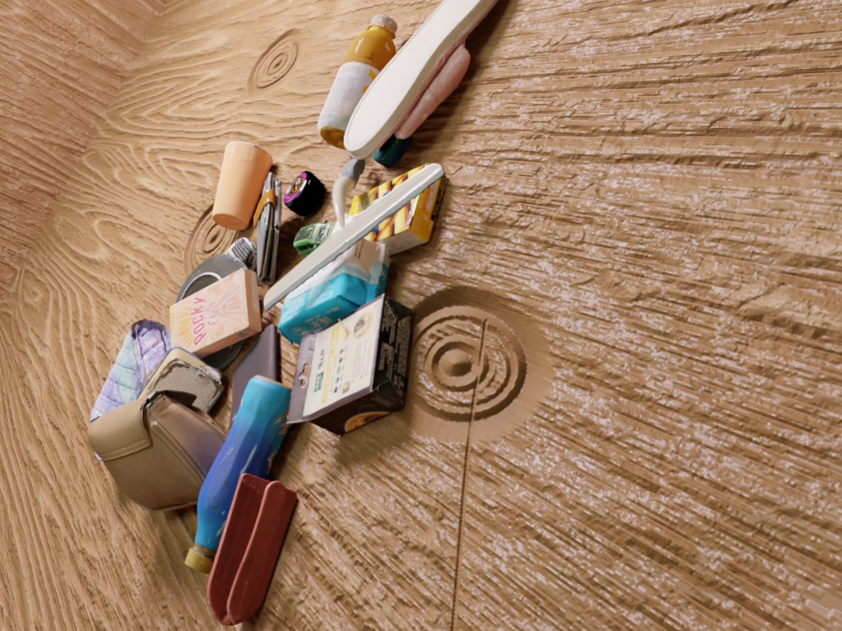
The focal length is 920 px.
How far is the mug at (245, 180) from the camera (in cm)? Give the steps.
Opposite edges: (251, 143), (232, 230)
Actual span ≈ 13.9 cm
Span in pixels = √((251 − 232)² + (230 − 143)²) = 89 px
Distance from the camera = focal length × actual span / span in pixels = 920 × 13.9 / 89 = 143.7 cm
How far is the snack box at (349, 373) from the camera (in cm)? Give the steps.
Opposite edges: (288, 421), (410, 309)
Actual span ≈ 16.7 cm
Span in pixels = √((410 − 288)² + (421 − 309)²) = 166 px
Distance from the camera = focal length × actual span / span in pixels = 920 × 16.7 / 166 = 92.6 cm
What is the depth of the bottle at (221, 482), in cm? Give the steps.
Opposite edges: (278, 382), (193, 569)
Actual span ≈ 22.5 cm
Span in pixels = √((278 − 193)² + (569 − 382)²) = 205 px
Distance from the camera = focal length × actual span / span in pixels = 920 × 22.5 / 205 = 101.0 cm
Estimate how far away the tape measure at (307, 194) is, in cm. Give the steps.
Opposite edges: (317, 177), (294, 212)
Actual span ≈ 5.8 cm
Span in pixels = √((317 − 294)² + (212 − 177)²) = 42 px
Distance from the camera = focal length × actual span / span in pixels = 920 × 5.8 / 42 = 127.0 cm
